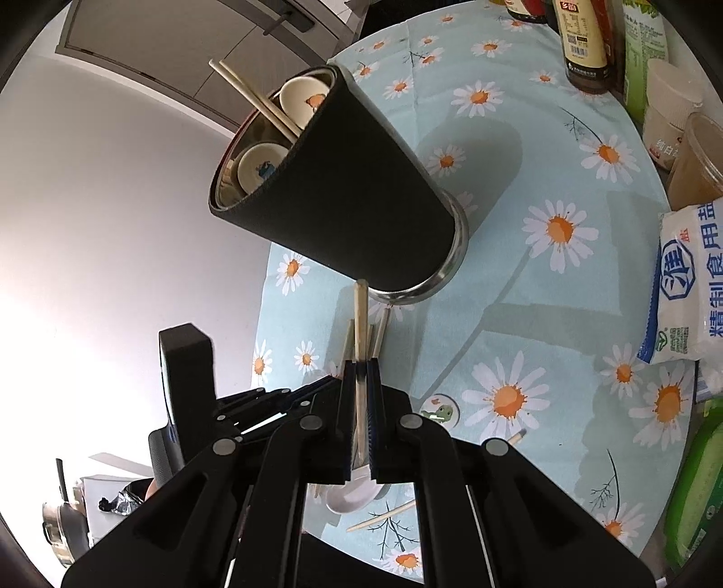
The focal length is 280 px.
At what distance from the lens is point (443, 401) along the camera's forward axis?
0.638 feet

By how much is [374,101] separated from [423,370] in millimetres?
366

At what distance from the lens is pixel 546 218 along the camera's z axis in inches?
6.82

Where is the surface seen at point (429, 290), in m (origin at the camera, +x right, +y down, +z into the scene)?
(0.058, -0.008, 0.220)

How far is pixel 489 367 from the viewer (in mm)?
181

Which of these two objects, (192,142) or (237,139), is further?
(192,142)

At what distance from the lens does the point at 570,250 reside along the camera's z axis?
0.158 meters

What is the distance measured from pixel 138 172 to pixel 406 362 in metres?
1.485

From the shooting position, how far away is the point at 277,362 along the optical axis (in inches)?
12.48

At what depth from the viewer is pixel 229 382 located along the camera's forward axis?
1.379 m

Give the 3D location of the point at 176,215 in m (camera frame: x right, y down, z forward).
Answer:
(-0.919, -0.427, 1.132)

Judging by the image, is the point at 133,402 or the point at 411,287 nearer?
the point at 411,287

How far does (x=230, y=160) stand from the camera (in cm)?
15.6

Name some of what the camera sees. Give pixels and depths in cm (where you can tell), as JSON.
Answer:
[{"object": "salt bag", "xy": [687, 289]}, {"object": "holder", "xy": [343, 185], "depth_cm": 11.9}]

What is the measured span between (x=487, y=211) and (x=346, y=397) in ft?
0.628

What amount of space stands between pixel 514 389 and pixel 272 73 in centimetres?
144.7

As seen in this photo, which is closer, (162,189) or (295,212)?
(295,212)

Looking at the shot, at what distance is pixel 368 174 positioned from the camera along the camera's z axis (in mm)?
124
